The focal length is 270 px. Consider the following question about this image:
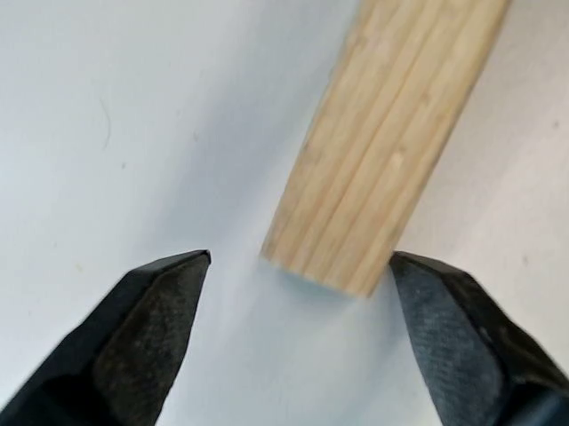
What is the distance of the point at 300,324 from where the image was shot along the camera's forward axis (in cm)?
10.4

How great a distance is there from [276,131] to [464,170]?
7.0 centimetres

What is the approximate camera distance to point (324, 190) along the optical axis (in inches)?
3.45

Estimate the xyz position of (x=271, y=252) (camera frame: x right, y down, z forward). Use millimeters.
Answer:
(-7, 7, 93)

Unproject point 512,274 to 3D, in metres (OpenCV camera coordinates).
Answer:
(0.075, 0.014, 0.091)

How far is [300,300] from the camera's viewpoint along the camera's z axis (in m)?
0.104

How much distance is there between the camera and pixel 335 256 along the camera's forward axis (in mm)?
88

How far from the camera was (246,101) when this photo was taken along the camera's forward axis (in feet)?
0.359

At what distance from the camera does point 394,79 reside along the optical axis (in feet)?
0.266

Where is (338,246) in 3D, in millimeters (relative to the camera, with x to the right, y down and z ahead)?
(15, 4, 88)

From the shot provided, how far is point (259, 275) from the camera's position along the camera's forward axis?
0.109 m

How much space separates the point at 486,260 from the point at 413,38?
7.5 centimetres

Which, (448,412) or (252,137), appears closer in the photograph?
(448,412)

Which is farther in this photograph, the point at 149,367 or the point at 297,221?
the point at 297,221

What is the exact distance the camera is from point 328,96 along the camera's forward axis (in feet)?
0.285

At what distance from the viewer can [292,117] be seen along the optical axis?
104 mm

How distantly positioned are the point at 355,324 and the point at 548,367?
0.054 metres

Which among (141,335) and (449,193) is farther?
(449,193)

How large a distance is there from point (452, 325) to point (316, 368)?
0.057 metres
